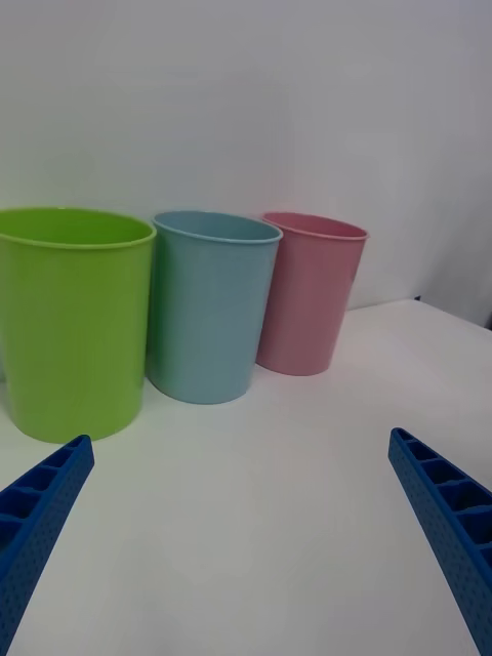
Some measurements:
<question>Give the depth of point (x=153, y=103) relative to the camera. [mm] Roughly is fine.</question>
<answer>489 mm</answer>
<question>Can you see whether point (x=451, y=77) or point (x=241, y=415) is farther from the camera?</question>
<answer>point (x=451, y=77)</answer>
<question>Hey, which is nearer the camera, point (x=387, y=380) or point (x=263, y=555)?</question>
<answer>point (x=263, y=555)</answer>
